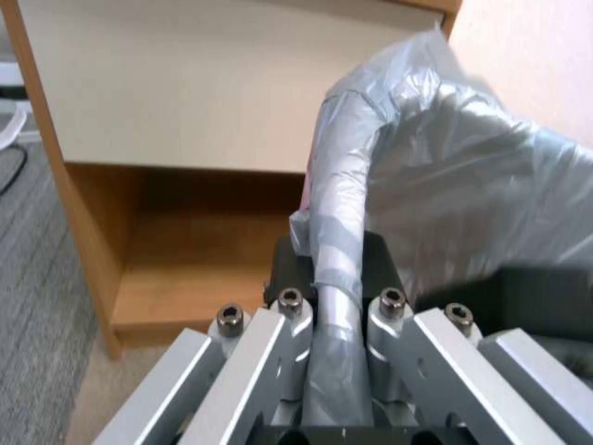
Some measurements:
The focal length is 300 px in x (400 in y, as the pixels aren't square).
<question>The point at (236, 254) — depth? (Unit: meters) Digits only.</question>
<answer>0.542</answer>
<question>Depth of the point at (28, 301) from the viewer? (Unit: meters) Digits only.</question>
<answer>0.496</answer>
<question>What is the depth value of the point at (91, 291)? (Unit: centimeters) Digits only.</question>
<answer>38.3</answer>
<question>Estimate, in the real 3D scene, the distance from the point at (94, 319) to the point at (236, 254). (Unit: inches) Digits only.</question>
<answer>9.7</answer>
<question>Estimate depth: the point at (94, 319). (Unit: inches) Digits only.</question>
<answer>19.6</answer>
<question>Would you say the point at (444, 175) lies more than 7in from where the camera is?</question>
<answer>no</answer>
